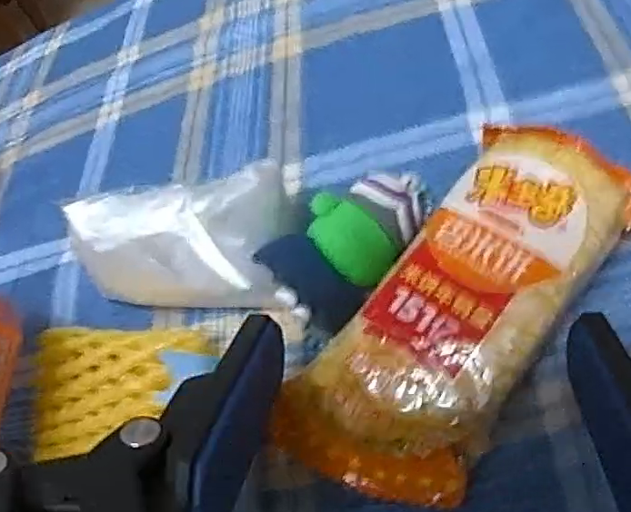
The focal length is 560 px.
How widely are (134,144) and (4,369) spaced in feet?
0.36

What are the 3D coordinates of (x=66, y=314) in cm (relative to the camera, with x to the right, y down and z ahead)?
(-8.7, 2.2, 18.0)

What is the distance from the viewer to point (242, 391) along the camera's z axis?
98 mm

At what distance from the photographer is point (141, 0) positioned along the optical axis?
0.897 ft

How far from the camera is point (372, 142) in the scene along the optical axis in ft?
0.56

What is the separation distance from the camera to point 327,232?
0.14 meters

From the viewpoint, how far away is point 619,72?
0.15 m

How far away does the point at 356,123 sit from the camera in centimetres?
17.5

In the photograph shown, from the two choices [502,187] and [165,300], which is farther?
[165,300]

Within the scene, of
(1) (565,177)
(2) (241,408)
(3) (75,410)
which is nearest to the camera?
(2) (241,408)

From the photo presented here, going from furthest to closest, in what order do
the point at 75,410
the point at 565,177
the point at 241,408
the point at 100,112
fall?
the point at 100,112
the point at 75,410
the point at 565,177
the point at 241,408

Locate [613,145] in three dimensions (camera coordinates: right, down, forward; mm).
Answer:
(83, -30, 138)

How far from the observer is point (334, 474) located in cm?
11.7

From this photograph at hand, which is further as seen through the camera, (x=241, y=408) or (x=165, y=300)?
(x=165, y=300)

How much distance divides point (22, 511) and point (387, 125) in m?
0.15

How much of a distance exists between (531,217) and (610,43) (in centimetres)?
8.9

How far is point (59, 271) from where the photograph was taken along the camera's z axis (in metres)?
0.19

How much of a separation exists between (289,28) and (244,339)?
0.491 feet

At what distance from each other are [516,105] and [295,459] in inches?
4.68

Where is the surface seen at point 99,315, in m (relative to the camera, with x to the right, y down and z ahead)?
(-0.071, 0.021, 0.174)

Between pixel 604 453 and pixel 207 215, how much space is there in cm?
10.3

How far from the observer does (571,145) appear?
0.409 feet

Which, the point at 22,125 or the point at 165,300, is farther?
the point at 22,125
